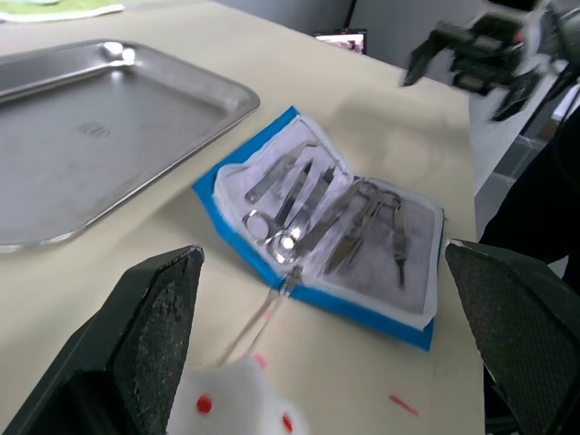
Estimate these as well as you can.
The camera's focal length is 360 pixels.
camera-to-pixel (56, 60) distance: 38.2 cm
pixel (447, 201)/pixel (176, 368) farther from lens: Pixel (447, 201)
distance camera to pixel (419, 51): 34.2 cm
viewer distance to pixel (160, 206): 25.8 cm
depth at pixel (161, 304): 7.3 cm
